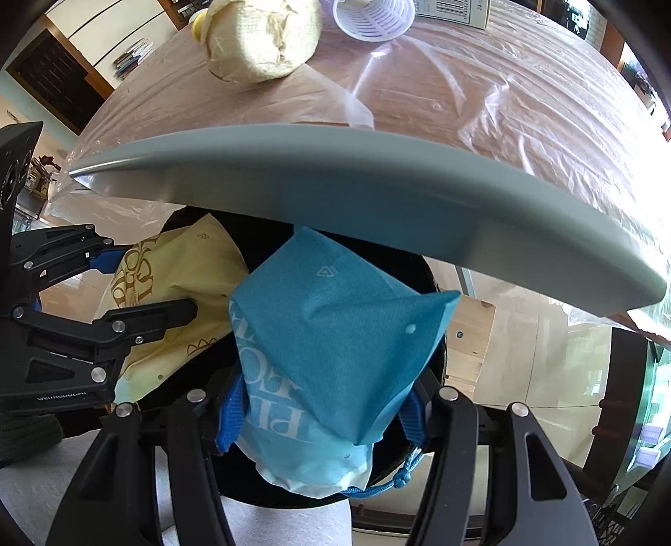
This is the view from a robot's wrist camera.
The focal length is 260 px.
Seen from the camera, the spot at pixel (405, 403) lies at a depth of 0.07m.
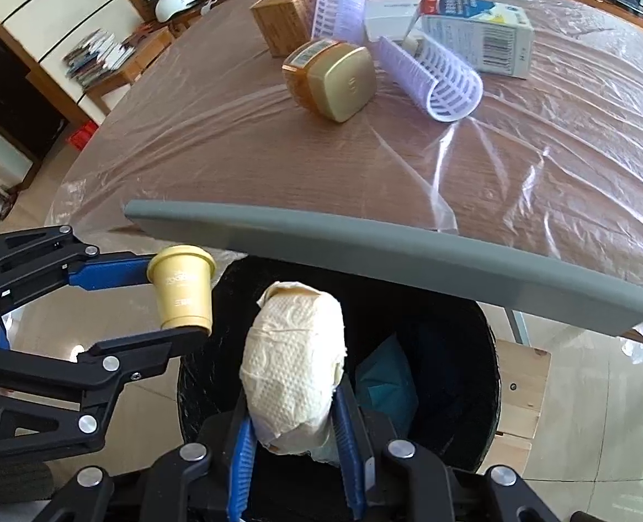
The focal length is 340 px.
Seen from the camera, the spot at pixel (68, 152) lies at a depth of 2.21m.
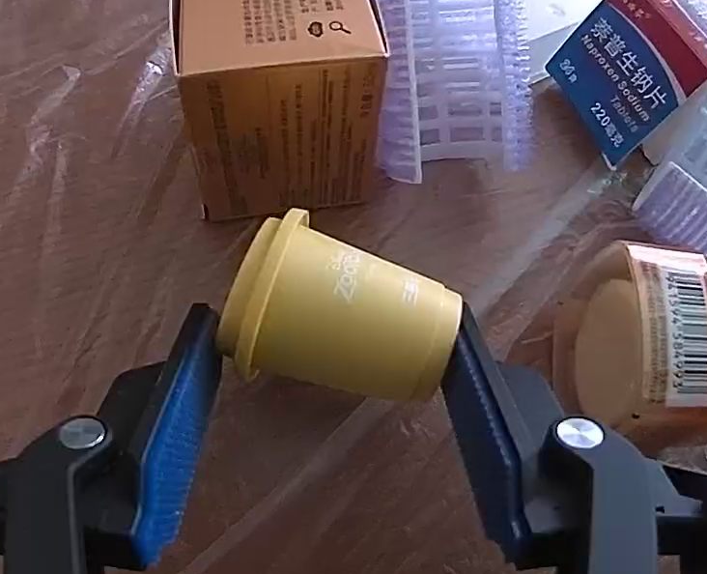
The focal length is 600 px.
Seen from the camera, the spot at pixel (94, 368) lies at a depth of 0.14m.
